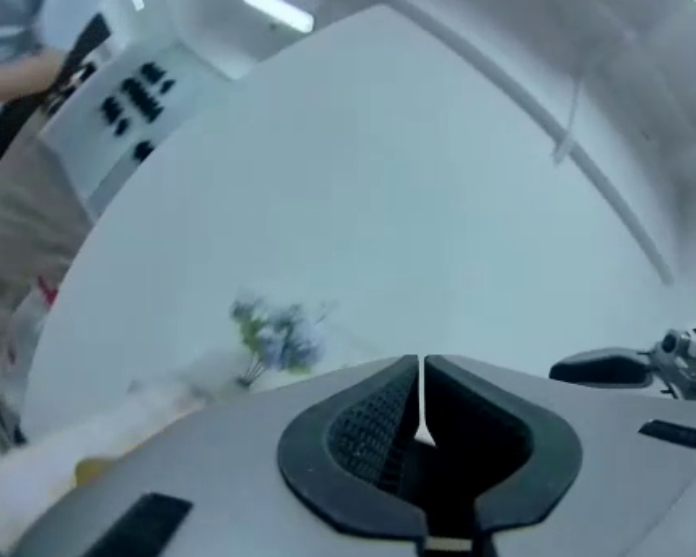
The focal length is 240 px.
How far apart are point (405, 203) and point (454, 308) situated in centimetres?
30.6

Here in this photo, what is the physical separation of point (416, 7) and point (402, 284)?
3.528 feet

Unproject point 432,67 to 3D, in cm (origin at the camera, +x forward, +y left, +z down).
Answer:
(62.6, -26.0, -74.2)

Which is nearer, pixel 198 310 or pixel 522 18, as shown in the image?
pixel 198 310

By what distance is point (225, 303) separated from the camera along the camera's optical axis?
0.555 m

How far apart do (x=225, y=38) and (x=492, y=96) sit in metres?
3.410

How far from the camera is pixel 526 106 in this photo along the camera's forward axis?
0.638 m

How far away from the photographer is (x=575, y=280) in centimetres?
63.1

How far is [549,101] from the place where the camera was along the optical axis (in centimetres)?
60.8

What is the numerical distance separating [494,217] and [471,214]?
0.082 m

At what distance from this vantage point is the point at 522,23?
2.104ft

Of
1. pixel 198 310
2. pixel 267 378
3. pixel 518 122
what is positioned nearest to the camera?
pixel 267 378

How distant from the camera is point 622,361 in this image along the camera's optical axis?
141 mm

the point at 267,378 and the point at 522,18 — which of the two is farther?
the point at 522,18

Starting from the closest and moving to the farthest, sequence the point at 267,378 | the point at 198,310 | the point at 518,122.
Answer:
the point at 267,378 → the point at 198,310 → the point at 518,122

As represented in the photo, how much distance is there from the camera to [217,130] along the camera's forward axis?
22.58 inches

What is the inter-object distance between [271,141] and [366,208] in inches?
12.09

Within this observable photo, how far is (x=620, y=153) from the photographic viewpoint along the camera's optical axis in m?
0.637

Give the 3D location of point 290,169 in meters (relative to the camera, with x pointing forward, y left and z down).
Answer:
(0.582, 0.153, -0.265)

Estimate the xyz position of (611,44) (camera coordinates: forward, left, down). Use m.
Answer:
(0.454, -1.433, -1.326)

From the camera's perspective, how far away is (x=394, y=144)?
1.978ft

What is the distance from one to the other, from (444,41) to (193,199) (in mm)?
1043
